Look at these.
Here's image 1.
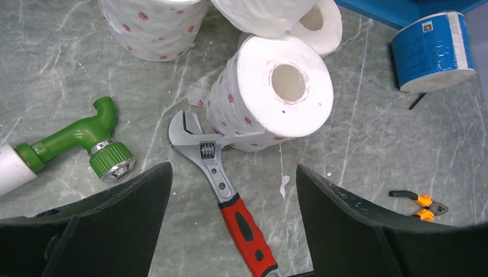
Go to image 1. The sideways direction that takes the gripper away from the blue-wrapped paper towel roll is left.
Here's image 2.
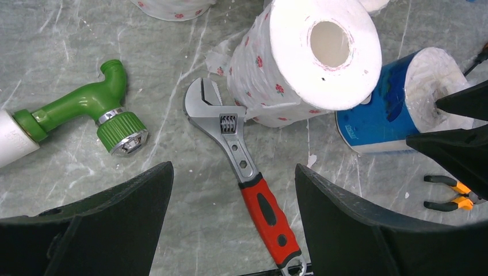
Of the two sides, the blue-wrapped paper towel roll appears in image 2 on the right.
